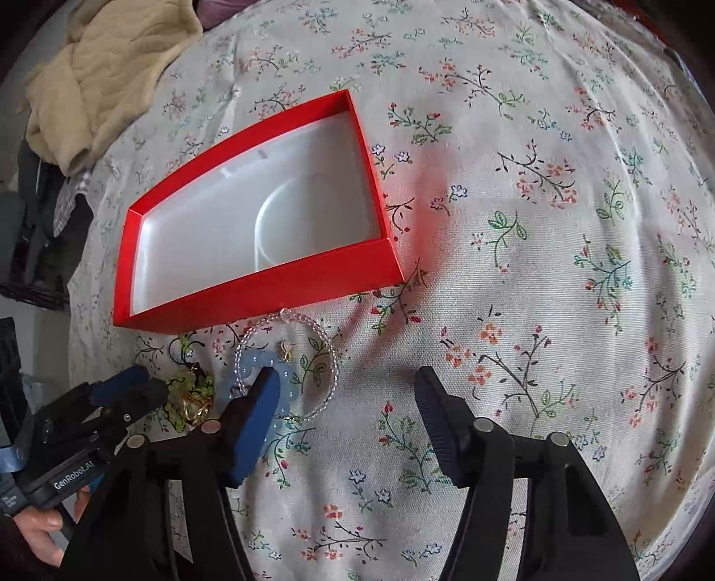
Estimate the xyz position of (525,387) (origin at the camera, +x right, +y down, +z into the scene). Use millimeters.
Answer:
(87, 42, 112)

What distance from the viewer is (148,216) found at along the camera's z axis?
0.538 ft

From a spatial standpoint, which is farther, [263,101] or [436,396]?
[263,101]

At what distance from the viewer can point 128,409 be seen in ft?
0.403

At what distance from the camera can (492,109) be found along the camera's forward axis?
13.8 cm

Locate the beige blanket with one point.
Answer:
(107, 75)

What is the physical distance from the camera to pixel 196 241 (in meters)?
0.148

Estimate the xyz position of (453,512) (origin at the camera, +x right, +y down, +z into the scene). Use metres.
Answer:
(0.055, 0.111, 0.106)

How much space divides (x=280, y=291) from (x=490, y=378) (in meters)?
0.110

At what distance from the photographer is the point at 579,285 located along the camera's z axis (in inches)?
4.29

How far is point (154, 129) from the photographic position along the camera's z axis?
28.3 centimetres

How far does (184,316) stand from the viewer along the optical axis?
0.143 metres

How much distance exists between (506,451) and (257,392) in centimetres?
8.9

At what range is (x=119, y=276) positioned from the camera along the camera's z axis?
14.3 centimetres

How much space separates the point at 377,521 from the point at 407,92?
0.288 meters

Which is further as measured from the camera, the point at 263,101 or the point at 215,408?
the point at 263,101

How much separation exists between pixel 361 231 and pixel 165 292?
0.433 feet

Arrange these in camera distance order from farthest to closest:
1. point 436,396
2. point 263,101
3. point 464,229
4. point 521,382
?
point 263,101 > point 464,229 > point 521,382 > point 436,396
